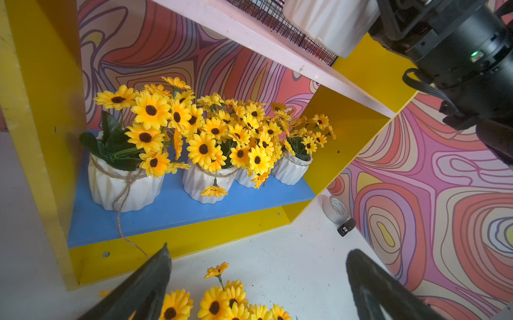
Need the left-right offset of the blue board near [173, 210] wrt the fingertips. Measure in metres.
0.135 metres to the left to line up with the blue board near [173, 210].
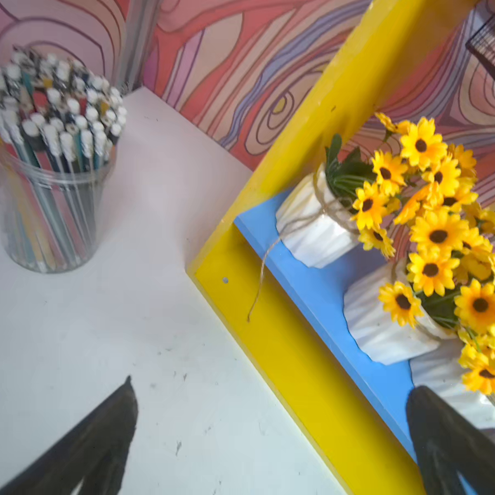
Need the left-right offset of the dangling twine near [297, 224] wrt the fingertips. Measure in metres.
0.027 metres to the right to line up with the dangling twine near [297, 224].
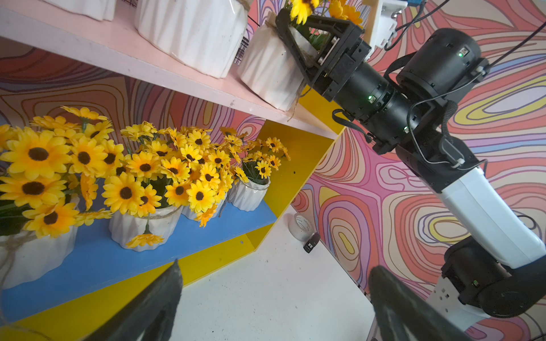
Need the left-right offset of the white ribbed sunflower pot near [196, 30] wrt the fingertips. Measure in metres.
0.066 metres to the left to line up with the white ribbed sunflower pot near [196, 30].
